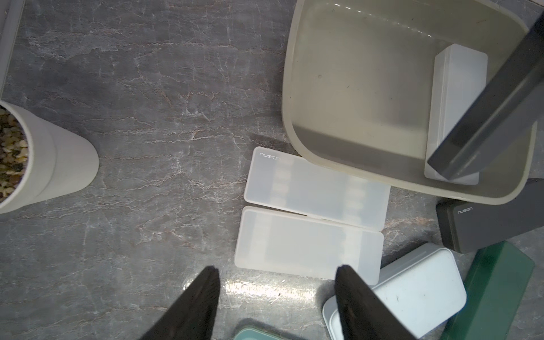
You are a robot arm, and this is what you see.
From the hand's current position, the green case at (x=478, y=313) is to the right.
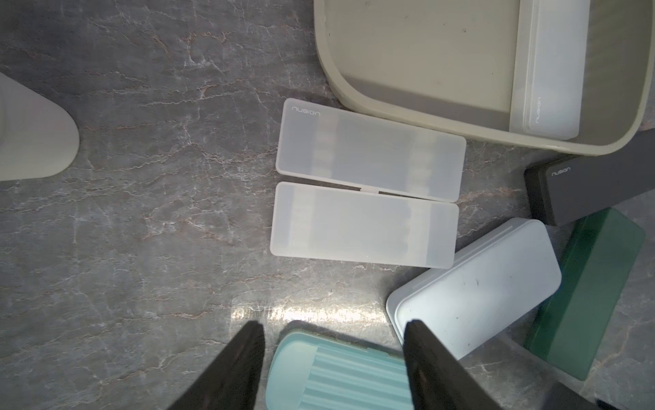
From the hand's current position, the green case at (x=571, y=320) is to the right.
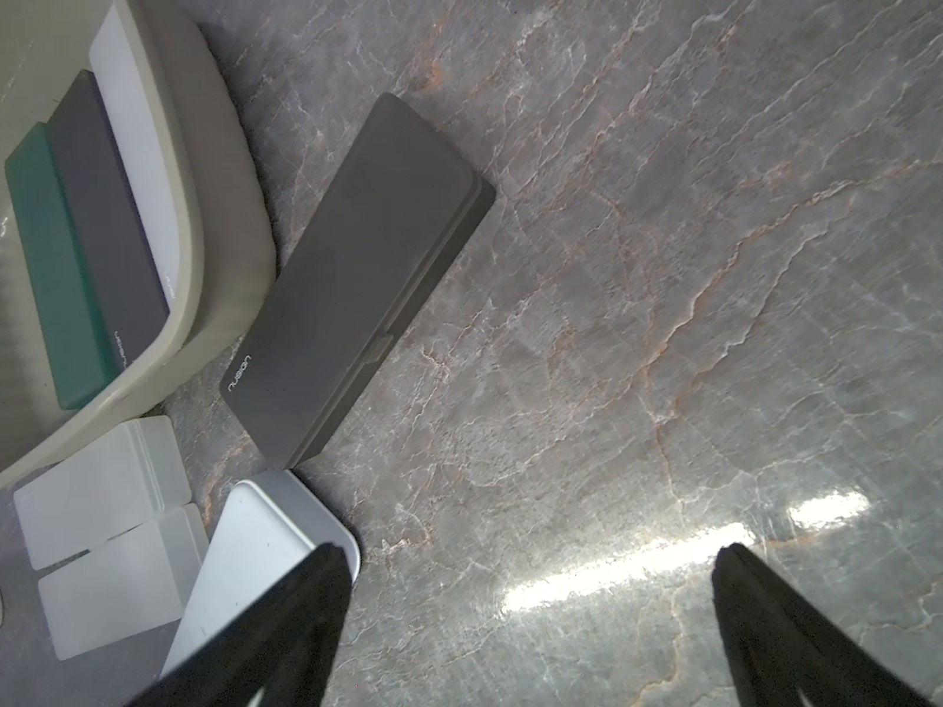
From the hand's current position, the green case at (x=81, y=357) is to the left.
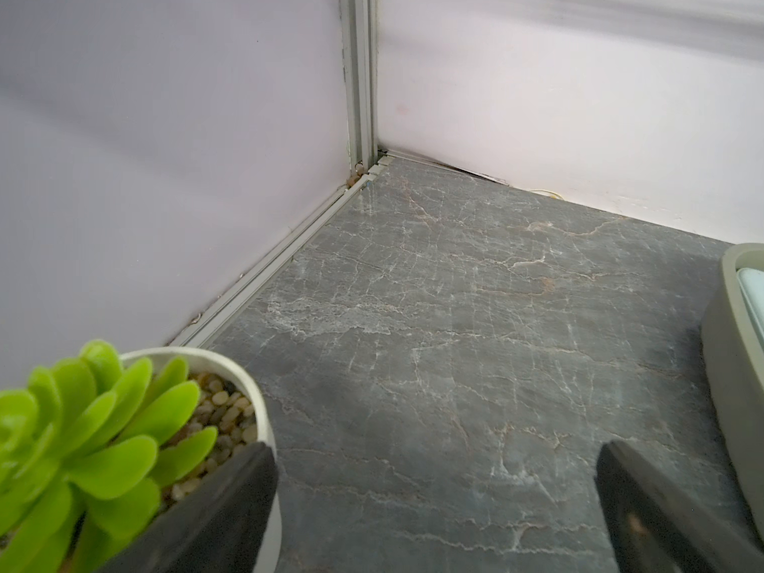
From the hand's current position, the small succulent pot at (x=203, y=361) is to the left.
